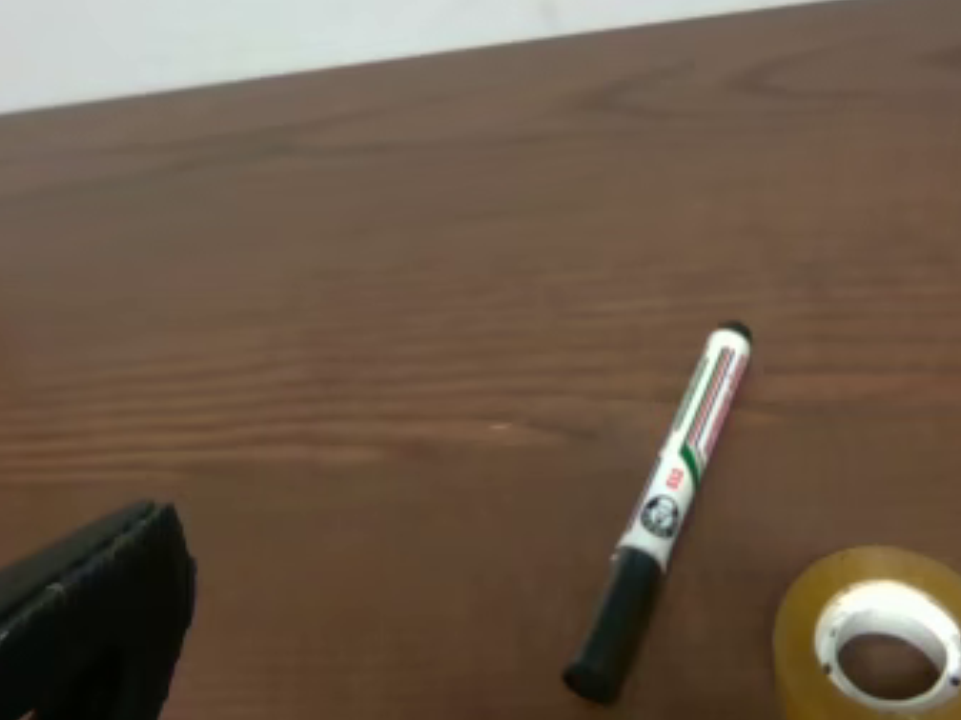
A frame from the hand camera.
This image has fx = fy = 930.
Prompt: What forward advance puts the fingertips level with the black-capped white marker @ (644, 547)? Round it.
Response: 12 centimetres forward.

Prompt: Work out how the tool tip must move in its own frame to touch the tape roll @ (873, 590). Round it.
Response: It's 7 centimetres to the right, 11 centimetres down and 10 centimetres forward in the gripper's frame.

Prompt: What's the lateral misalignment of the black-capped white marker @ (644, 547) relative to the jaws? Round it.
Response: Estimate: 1 centimetre to the right.

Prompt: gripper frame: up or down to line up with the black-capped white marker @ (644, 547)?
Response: It's down in the gripper's frame.

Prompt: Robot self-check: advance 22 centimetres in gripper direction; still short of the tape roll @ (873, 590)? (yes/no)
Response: No.

